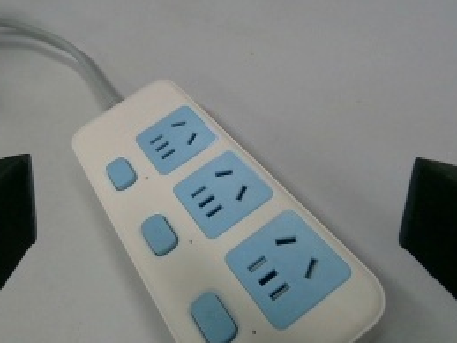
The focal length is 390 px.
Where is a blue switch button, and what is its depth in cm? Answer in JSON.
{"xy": [212, 319], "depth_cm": 13.7}
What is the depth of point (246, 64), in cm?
26.1
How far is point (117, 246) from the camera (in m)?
0.20
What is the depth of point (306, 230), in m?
0.15
